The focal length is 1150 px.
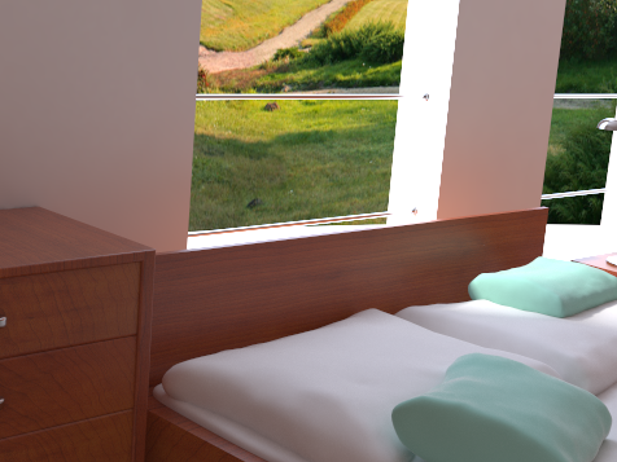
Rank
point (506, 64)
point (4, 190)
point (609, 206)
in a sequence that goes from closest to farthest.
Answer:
point (4, 190), point (506, 64), point (609, 206)

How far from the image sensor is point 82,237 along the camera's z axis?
7.08ft

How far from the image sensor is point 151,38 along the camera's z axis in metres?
2.50

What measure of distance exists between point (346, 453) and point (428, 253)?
103 centimetres

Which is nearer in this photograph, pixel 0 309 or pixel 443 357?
pixel 0 309

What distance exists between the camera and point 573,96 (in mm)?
3791

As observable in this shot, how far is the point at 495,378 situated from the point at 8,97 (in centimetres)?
110

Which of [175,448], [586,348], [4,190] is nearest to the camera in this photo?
[175,448]

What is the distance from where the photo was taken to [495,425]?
6.22ft

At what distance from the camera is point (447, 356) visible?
2.40 meters

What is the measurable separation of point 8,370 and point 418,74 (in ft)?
5.64

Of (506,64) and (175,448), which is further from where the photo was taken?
(506,64)

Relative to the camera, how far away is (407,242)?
2.84 meters

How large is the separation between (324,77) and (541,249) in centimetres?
245

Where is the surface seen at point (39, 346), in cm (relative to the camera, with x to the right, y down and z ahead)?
(-46, 20, 199)

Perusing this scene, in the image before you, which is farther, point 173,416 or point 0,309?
point 173,416

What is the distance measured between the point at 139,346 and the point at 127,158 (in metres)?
0.55

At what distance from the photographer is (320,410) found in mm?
2028

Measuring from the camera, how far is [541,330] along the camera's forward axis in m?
2.58

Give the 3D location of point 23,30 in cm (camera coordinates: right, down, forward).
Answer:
(-56, -40, 229)

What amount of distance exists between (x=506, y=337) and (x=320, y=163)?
3.08 m

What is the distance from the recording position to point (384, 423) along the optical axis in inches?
79.5

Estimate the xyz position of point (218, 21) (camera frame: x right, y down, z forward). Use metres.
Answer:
(-0.40, -0.93, 5.14)
